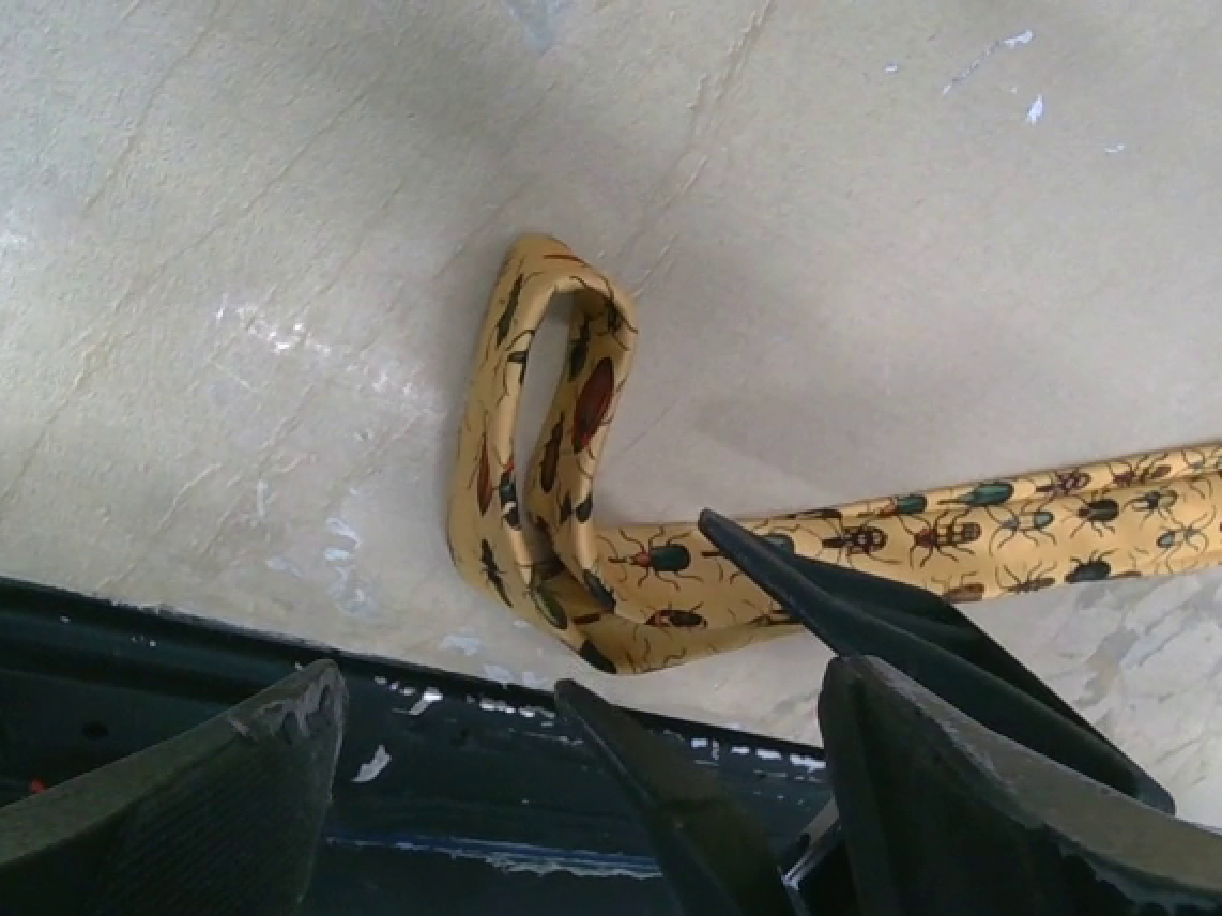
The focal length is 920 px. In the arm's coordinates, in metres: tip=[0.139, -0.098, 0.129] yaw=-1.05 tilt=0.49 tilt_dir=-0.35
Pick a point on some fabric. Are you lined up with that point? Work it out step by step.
Fabric: at (632, 589)
Where the gripper would land: (446, 403)
Error right in the image: about 0.046 m
Error up in the image: about -0.060 m
Image right, in the arm's axes = (cos(yaw), sin(yaw)) = (cos(-1.05), sin(-1.05)) = (0.498, -0.867)
Image up, in the arm's axes = (-sin(yaw), cos(yaw)) = (0.867, 0.498)
Move = error right * image right + error up * image up = 0.046 * (0.498, -0.867) + (-0.060) * (0.867, 0.498) = (-0.029, -0.070) m
New position = tip + move = (0.139, -0.098) + (-0.029, -0.070) = (0.110, -0.168) m
Distance to move = sqrt((-0.029)^2 + (-0.070)^2) = 0.076 m
Lined up (within 0.02 m)? 0.076 >= 0.02, so no
